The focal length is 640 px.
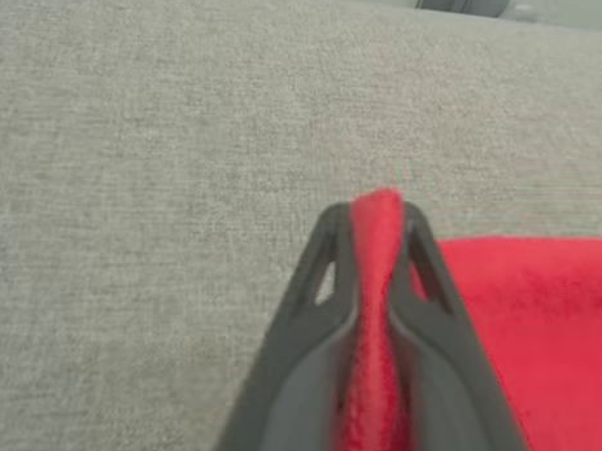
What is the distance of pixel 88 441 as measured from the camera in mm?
140

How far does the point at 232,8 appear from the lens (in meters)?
0.255

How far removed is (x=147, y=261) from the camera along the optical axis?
169mm

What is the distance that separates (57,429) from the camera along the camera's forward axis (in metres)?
0.140

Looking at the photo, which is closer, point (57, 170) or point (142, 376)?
point (142, 376)

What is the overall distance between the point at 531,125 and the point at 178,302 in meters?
0.149

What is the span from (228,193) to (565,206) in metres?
0.110

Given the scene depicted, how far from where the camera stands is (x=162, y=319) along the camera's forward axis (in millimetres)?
159

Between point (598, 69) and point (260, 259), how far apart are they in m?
0.197

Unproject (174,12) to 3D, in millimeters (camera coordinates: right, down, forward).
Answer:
(-48, -84, 248)

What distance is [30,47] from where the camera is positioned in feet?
0.712

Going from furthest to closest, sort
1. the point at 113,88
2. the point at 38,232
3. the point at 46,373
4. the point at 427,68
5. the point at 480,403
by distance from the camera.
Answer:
the point at 427,68, the point at 113,88, the point at 38,232, the point at 46,373, the point at 480,403

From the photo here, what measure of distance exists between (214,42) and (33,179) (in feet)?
0.293

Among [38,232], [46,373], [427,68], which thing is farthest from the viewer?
[427,68]

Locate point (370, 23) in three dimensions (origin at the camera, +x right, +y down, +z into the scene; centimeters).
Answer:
(3.1, -8.8, 26.9)

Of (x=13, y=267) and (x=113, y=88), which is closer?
(x=13, y=267)

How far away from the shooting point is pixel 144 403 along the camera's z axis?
0.146m

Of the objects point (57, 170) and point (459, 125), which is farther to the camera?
point (459, 125)

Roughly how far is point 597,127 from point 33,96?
0.203 m

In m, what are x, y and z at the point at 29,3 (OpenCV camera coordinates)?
(-0.098, -0.082, 0.234)

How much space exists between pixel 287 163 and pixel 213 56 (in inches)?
2.34

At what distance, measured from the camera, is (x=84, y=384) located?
0.147m

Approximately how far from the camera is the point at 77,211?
0.175 meters
